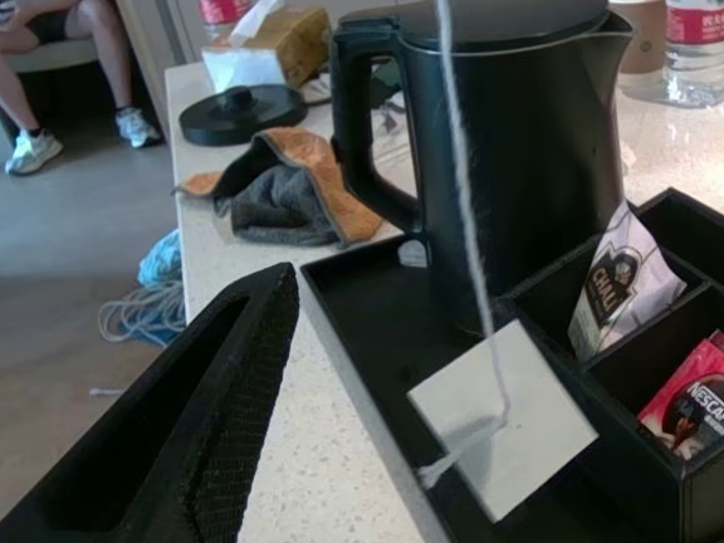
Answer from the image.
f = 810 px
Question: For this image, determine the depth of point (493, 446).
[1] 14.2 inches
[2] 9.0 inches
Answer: [1] 14.2 inches

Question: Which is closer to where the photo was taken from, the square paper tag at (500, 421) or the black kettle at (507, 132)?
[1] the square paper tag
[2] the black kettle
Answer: [1] the square paper tag

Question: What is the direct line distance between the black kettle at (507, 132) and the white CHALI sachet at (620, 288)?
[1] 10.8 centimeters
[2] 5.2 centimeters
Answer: [1] 10.8 centimeters

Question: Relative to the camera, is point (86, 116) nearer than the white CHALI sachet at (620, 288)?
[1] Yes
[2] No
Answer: [2] No

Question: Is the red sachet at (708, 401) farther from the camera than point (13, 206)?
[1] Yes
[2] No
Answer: [2] No

